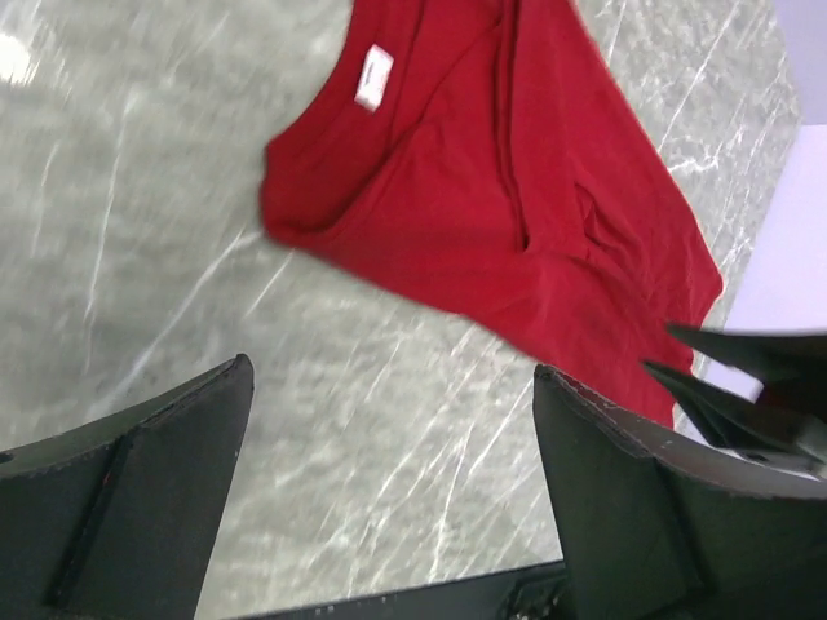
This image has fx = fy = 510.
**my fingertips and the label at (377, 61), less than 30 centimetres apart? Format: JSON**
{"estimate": true}

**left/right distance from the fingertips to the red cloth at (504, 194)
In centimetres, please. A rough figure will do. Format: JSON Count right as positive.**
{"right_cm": 7}

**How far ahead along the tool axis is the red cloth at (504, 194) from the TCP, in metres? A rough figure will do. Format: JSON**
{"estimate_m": 0.20}

